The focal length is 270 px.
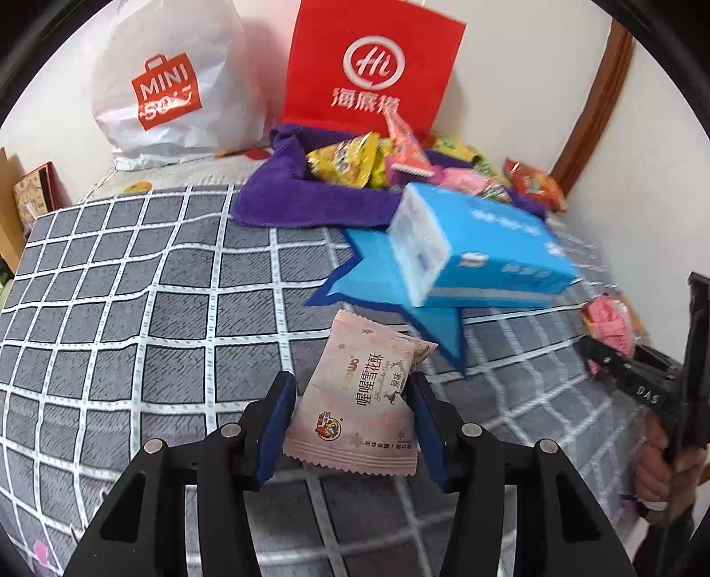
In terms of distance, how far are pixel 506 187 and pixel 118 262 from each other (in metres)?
0.495

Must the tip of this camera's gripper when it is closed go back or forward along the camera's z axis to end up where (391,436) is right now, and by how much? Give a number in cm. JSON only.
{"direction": "back", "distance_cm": 3.0}

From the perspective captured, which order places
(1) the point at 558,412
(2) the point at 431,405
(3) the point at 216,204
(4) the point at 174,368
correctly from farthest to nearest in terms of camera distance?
(3) the point at 216,204
(1) the point at 558,412
(4) the point at 174,368
(2) the point at 431,405

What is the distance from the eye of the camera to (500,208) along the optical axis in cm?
19.9

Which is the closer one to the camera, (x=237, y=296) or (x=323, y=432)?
(x=323, y=432)

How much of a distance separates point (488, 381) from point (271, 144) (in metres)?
0.375

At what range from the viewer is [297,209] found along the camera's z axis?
20.3 centimetres

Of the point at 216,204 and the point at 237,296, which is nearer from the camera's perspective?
the point at 237,296

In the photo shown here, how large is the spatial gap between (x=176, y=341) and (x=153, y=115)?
12.10 inches

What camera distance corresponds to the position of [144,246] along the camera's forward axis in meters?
0.170

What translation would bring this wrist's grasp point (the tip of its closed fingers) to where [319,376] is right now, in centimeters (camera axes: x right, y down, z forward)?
(-1.3, -0.6, -1.7)

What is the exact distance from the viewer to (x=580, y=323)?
0.225 metres

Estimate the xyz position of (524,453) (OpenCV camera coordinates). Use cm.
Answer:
(5.5, 4.6, 6.5)

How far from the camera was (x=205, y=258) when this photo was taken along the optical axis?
173 mm

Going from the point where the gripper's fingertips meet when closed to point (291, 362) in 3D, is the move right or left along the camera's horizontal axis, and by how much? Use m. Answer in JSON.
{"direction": "left", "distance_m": 0.031}

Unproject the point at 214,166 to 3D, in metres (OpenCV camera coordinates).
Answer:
(-0.168, -0.176, 0.277)

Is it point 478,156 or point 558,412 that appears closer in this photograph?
point 558,412

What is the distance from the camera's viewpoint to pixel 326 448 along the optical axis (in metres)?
0.097

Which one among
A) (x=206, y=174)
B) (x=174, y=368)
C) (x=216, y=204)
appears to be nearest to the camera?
(x=174, y=368)

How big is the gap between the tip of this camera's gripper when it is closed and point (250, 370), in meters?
0.052

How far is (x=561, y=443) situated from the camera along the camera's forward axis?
0.122 metres

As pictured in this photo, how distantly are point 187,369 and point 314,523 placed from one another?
9.9cm

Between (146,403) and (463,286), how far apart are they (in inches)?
7.94

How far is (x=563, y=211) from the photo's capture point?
0.499 meters

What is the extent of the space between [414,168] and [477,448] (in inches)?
8.96

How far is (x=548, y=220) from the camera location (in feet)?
1.405

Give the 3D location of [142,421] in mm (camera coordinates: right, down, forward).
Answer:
(-102, 56, 97)
